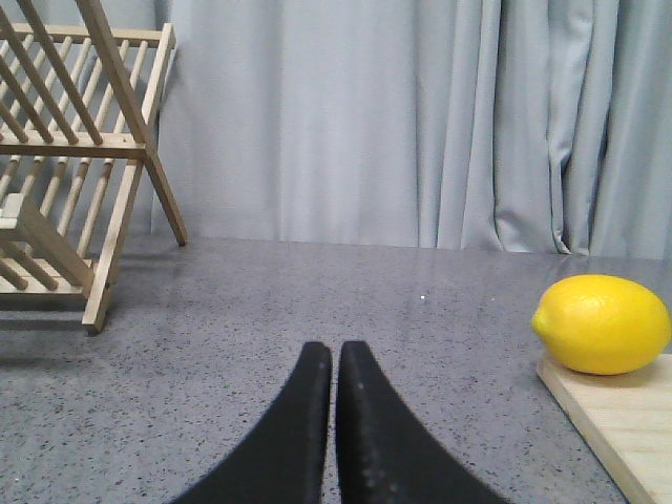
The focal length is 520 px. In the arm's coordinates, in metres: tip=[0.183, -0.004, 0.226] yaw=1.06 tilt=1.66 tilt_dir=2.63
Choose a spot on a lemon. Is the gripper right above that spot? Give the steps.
Lemon: pixel (603, 324)
Spot straight below the gripper: below the picture
Error right in the picture ≈ 0.168 m
Error up in the picture ≈ 0.183 m
Picture right, in the arm's axes = (cos(yaw), sin(yaw)) = (cos(1.06), sin(1.06)) = (0.489, 0.872)
Picture up, in the arm's axes = (-sin(yaw), cos(yaw)) = (-0.872, 0.489)
Move = error right * picture right + error up * picture up = 0.168 * (0.489, 0.872) + 0.183 * (-0.872, 0.489) = (-0.077, 0.236) m
Target = tip + move = (0.183, -0.004) + (-0.077, 0.236) = (0.106, 0.232) m
Distance to move = sqrt((-0.077)^2 + 0.236^2) = 0.248 m
Lined up (within 0.02 m)? 0.248 >= 0.02, so no
